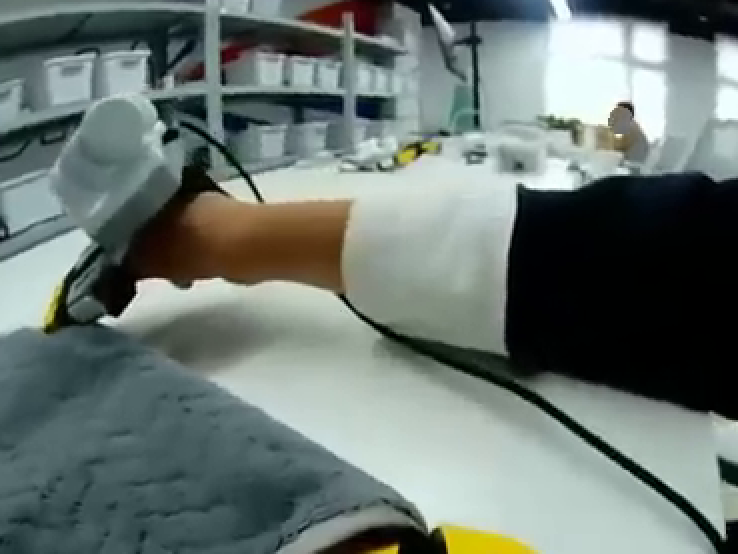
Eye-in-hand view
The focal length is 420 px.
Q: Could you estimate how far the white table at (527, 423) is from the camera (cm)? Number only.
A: 17
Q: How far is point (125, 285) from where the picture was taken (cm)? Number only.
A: 24
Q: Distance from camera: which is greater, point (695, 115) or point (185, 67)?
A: point (695, 115)
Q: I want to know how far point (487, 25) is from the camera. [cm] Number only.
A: 484
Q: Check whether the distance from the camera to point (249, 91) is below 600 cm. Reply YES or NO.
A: YES
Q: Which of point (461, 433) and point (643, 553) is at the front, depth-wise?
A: point (643, 553)
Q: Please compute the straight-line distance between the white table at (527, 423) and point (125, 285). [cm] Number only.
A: 24
